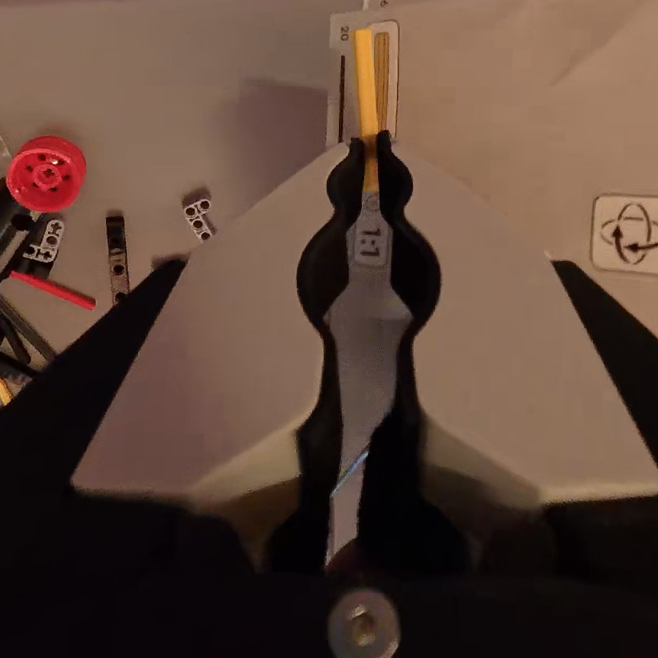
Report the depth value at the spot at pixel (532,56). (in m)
0.129 m.
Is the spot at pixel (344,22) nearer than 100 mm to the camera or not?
No.
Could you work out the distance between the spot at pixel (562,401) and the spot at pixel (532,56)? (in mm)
91 mm.
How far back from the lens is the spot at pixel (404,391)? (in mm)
78 mm.
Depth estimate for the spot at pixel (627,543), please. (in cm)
6.3 cm.
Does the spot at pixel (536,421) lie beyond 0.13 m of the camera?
No.
